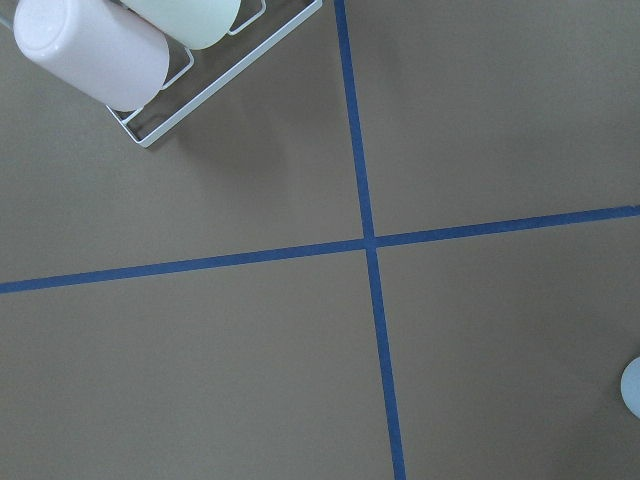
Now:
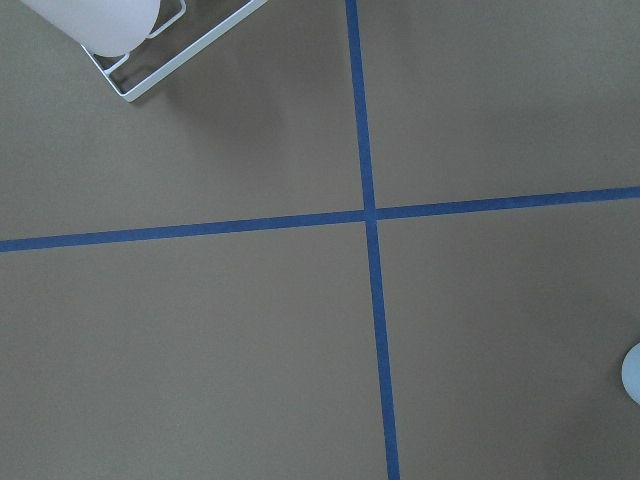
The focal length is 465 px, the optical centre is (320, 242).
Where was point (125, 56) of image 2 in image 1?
[140, 108]
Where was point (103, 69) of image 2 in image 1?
[121, 119]
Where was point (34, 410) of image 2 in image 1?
[63, 437]
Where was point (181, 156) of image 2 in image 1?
[193, 195]
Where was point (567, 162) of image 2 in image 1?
[556, 186]
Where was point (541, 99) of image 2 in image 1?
[527, 127]
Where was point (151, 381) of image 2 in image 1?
[170, 407]
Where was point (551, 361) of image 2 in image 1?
[551, 378]
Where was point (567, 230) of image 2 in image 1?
[559, 250]
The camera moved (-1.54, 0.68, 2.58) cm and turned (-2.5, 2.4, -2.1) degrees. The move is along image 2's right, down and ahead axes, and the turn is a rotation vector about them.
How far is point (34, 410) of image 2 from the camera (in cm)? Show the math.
Match in image 1: (63, 437)
Lens distortion: small
With the camera's turn undone = (63, 437) rotated by (2.5, -2.4, 2.1) degrees = (35, 408)
Shift in y = 408 - 410 = -2 px, too small to triangulate
Depth ≈ 40.5 cm
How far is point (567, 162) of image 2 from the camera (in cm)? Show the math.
Match in image 1: (556, 186)
Lens distortion: small
With the camera's turn undone = (556, 186) rotated by (2.5, -2.4, 2.1) degrees = (535, 175)
Shift in x = 535 - 567 = -32 px
Pixels from centre = 535 - 320 = 215 px
Depth = (focal length × move right - pixels from centre × move ahead) / shift = (465 × (-1.54) - 215 × 2.58) / (-32) = (-716.1 - 554.7) / (-32) = -1270.8 / (-32) = 39.7 cm
